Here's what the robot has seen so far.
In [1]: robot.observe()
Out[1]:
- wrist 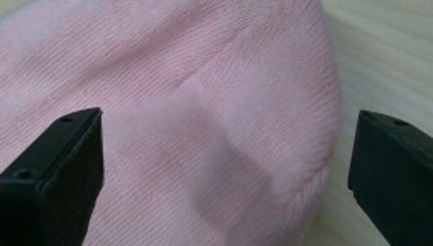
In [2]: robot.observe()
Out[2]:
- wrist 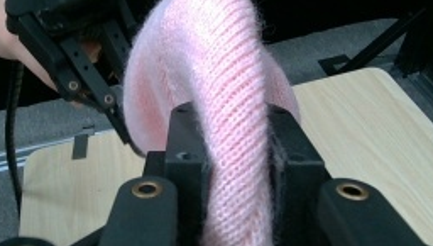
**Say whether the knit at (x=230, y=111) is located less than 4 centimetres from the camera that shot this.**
No

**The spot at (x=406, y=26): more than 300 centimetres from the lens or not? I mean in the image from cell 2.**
No

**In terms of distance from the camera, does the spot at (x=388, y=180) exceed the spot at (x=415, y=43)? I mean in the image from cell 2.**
No

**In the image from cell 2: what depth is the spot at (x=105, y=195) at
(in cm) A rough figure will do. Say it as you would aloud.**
Fifty centimetres

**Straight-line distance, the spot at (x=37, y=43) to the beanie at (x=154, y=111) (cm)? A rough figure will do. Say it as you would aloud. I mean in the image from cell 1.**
Six centimetres

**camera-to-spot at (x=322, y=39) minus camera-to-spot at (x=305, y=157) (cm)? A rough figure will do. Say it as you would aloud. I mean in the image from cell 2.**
One hundred fifty-five centimetres

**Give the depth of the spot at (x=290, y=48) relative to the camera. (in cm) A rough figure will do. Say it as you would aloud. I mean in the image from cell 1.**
Fourteen centimetres

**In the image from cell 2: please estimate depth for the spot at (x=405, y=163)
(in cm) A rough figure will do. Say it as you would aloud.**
Fifty-two centimetres

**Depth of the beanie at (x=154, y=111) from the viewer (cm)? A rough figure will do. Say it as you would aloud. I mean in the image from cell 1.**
Fifteen centimetres

